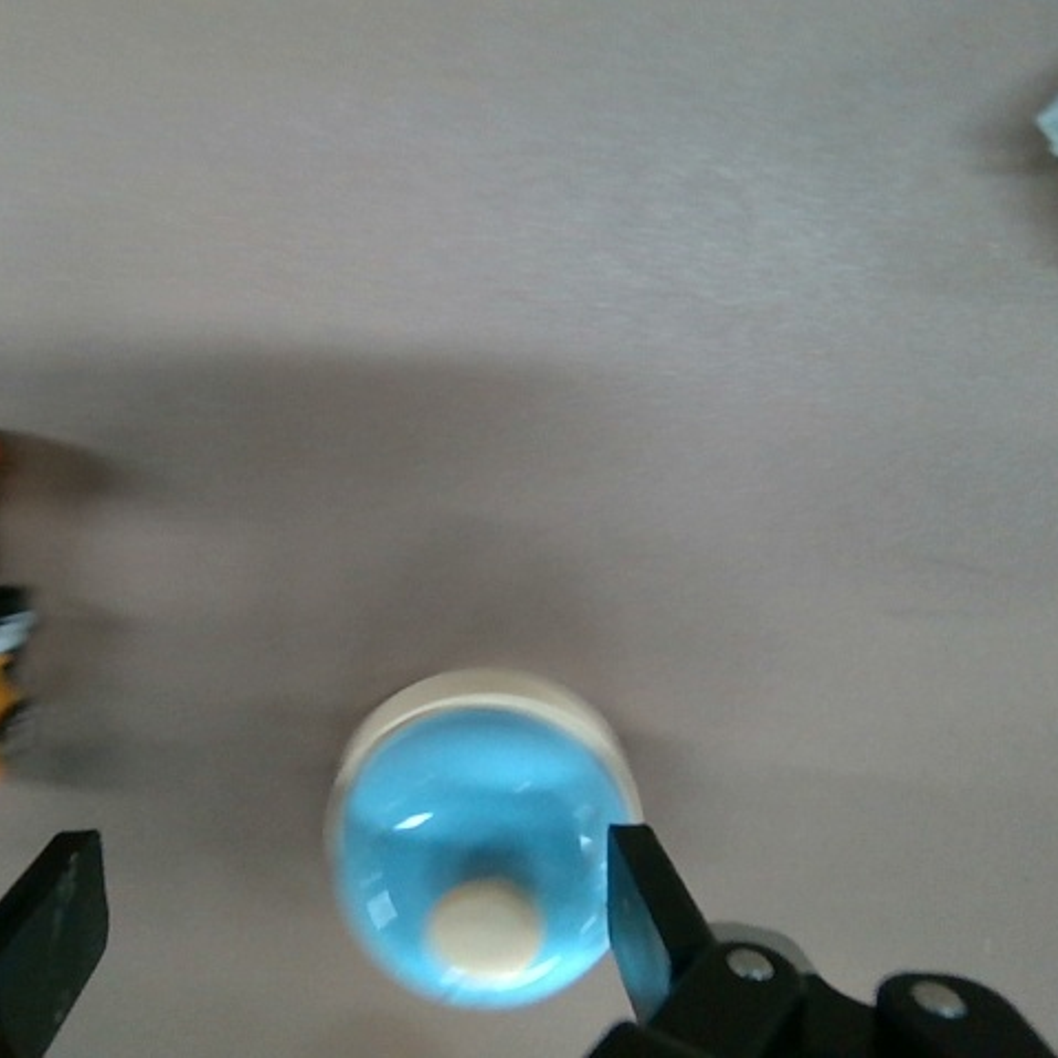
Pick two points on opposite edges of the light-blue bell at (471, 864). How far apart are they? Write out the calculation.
Actual span ≈ 6.4 cm
Opposite edges: (438, 998), (519, 673)
Span in pixels = √((519 − 438)² + (998 − 673)²) = 335 px
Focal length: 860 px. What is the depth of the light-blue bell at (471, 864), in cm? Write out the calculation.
Distance = focal length × actual span / span in pixels = 860 × 6.4 / 335 = 16.4 cm
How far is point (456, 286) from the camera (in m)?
0.163
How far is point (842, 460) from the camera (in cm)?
16.5
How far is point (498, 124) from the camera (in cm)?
15.6
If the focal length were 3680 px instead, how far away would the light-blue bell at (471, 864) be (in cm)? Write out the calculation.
Distance = focal length × actual span / span in pixels = 3680 × 6.4 / 335 = 70.3 cm
